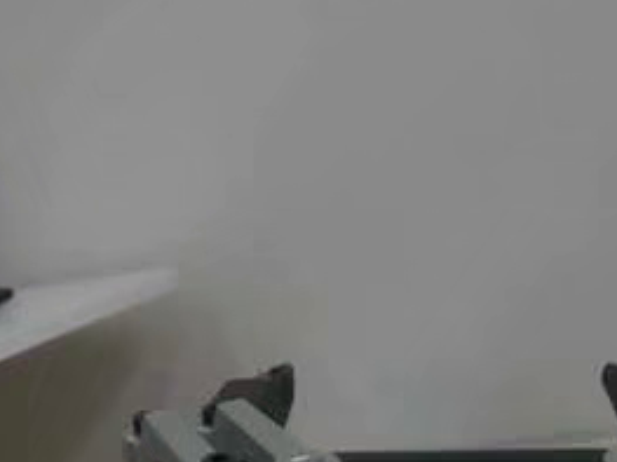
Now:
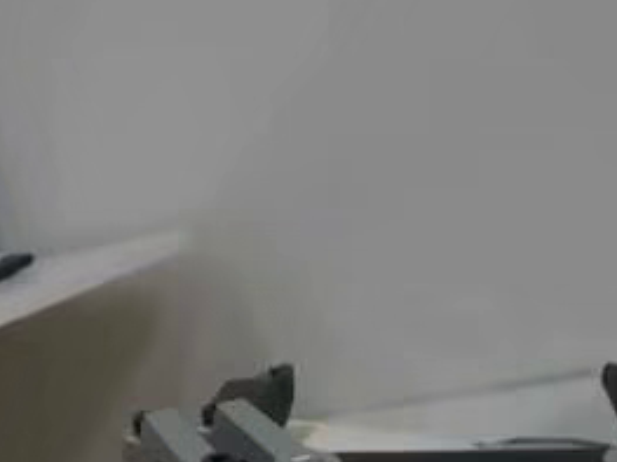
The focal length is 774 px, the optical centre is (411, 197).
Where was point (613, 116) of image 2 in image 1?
[607, 175]
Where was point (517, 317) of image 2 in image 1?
[501, 372]
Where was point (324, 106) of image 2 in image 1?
[318, 150]
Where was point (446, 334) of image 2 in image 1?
[429, 385]
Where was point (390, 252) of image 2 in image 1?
[377, 299]
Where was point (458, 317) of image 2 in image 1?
[442, 369]
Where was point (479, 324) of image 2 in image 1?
[463, 377]
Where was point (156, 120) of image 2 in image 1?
[146, 154]
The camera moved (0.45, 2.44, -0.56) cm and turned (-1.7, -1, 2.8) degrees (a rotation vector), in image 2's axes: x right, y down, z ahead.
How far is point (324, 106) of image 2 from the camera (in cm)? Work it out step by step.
Same point in image 1: (318, 150)
Lens distortion: small
Corrected for the turn = (318, 150) rotated by (1.7, 1, -2.8) degrees = (329, 131)
Shift in y = 131 - 106 = 25 px
Pixels from centre = 131 - 197 = -66 px
Depth = (focal length * move down - pixels from centre * move ahead) / shift = (774 * 2.44 - (-66) * (-0.56)) / 25 = (1888.56 - 36.96) / 25 = 1851.6 / 25 = 74.1 cm
